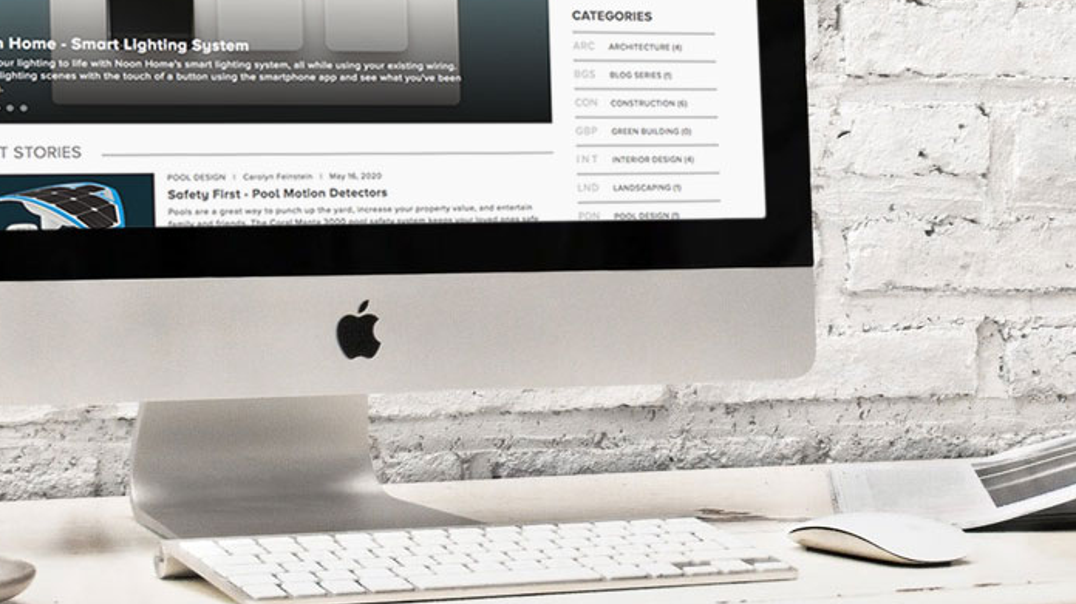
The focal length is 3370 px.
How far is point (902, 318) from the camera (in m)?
2.130
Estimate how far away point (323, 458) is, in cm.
174.1
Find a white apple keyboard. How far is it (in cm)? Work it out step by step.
Position in the image: (463, 561)
Edge pixels: (160, 567), (784, 561)
Size in pixels = sqrt((784 - 160)^2 + (567 - 561)^2) = 624 px
Real size ≈ 28.0 cm
Depth = focal length * real size / size in pixels = 3370 * 28.0 / 624 = 151.2 cm
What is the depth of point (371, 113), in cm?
166.9
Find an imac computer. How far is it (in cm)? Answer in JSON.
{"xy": [302, 36], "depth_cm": 165.9}
